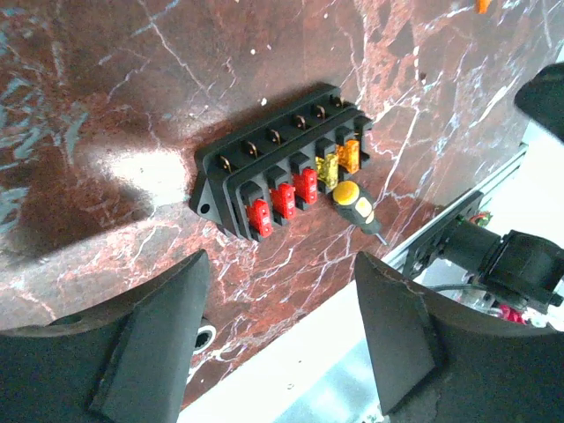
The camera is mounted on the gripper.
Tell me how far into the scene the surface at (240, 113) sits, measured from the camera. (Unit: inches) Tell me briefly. The distance from the camera to the surface at (240, 113) is 6.5 in.
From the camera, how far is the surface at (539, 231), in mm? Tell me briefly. The estimated depth of the surface at (539, 231) from the camera is 682 mm.
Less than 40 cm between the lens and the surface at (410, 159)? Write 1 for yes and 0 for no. 1
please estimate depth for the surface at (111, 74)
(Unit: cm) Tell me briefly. The camera is separated from the surface at (111, 74) by 12.0 cm.
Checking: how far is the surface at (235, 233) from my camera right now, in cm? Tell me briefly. The surface at (235, 233) lies at roughly 17.1 cm from the camera.
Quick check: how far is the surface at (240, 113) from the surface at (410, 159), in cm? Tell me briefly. distance from the surface at (240, 113) to the surface at (410, 159) is roughly 20.3 cm
